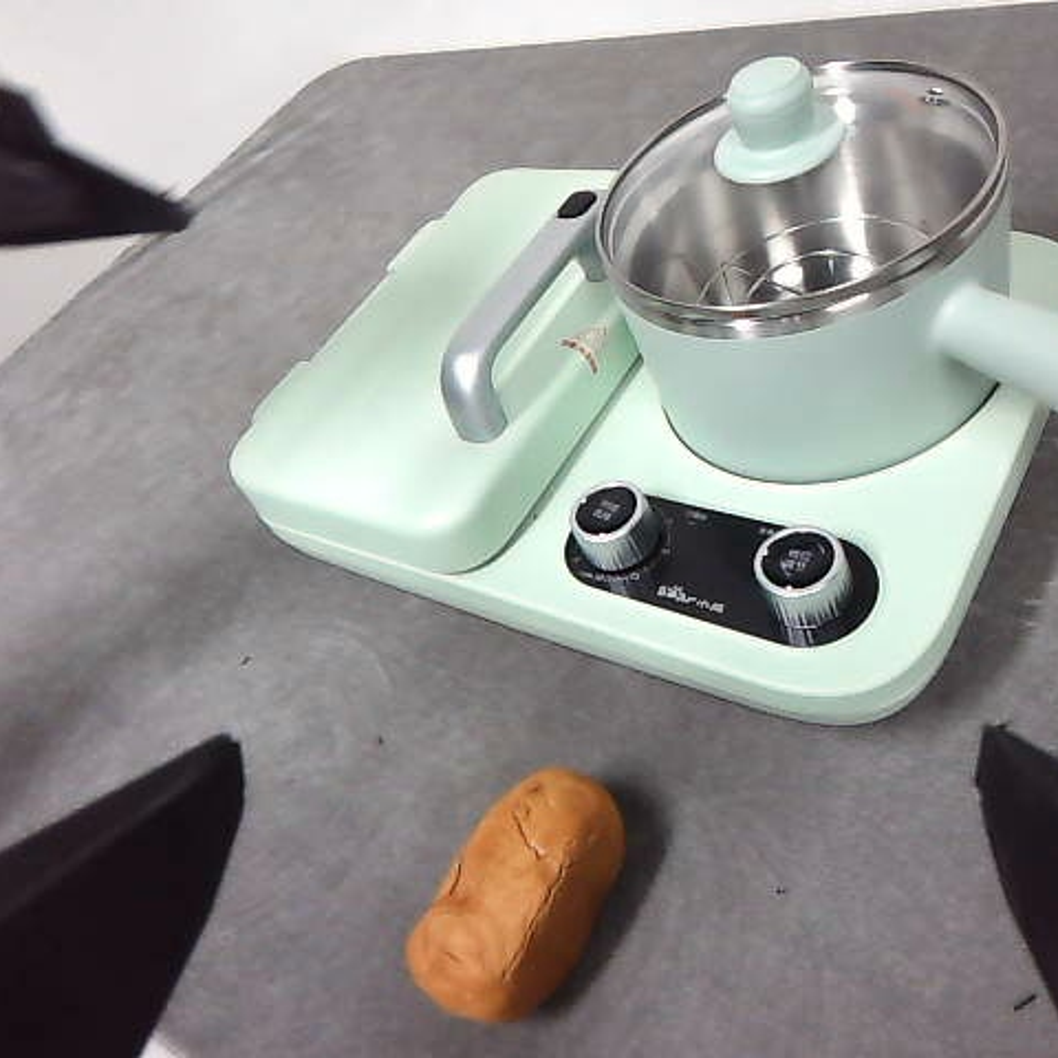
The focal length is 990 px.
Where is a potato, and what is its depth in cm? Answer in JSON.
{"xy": [499, 937], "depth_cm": 33.8}
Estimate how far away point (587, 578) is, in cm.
40.9
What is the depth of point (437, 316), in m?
0.514
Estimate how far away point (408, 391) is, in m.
0.481
